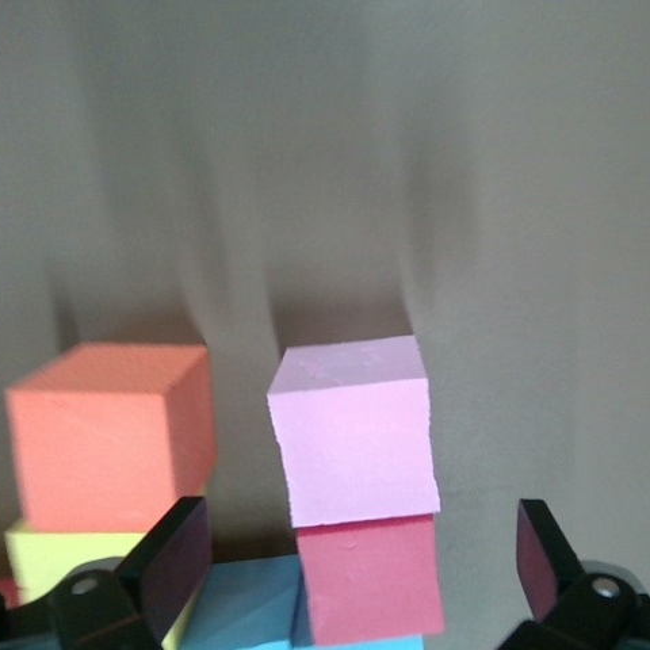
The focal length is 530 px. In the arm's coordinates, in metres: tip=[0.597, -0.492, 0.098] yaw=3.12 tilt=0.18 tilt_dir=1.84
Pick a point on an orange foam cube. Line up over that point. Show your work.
Orange foam cube: pixel (110, 432)
Going straight down, the gripper lands at: (363, 461)
Error right in the image ≈ -0.097 m
Error up in the image ≈ 0.015 m
Image right, in the arm's axes = (cos(yaw), sin(yaw)) = (cos(3.12), sin(3.12)) = (-1.000, 0.022)
Image up, in the arm's axes = (-sin(yaw), cos(yaw)) = (-0.022, -1.000)
Move = error right × image right + error up × image up = -0.097 × (-1.000, 0.022) + 0.015 × (-0.022, -1.000) = (0.097, -0.017) m
Target = tip + move = (0.597, -0.492) + (0.097, -0.017) = (0.694, -0.509) m
Distance to move = √(0.097² + (-0.017)²) = 0.098 m
Lined up to begin with (within 0.02 m)? 0.098 ≥ 0.02, so no
